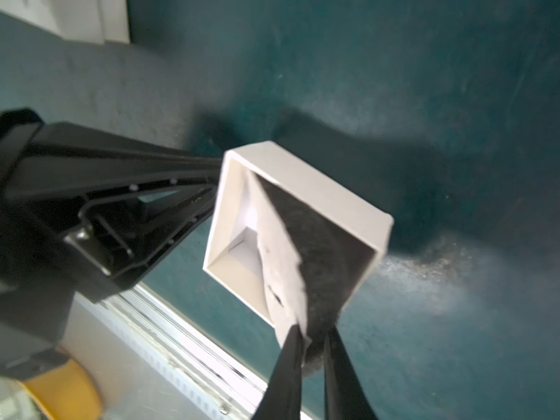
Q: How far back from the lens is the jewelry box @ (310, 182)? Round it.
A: approximately 0.11 m
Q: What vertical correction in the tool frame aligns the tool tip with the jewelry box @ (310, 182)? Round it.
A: up: 0.05 m
